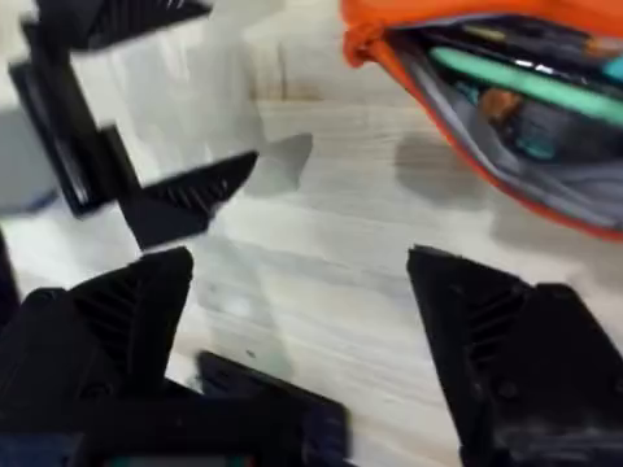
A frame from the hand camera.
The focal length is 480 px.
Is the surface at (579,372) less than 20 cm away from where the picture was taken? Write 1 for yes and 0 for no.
1

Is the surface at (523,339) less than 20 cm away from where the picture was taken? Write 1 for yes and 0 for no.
1

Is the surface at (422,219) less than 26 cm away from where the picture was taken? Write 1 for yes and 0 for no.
0

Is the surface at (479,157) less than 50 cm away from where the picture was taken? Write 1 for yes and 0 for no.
1

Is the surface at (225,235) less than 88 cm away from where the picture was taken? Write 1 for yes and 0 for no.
1

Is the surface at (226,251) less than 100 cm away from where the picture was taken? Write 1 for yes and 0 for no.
1

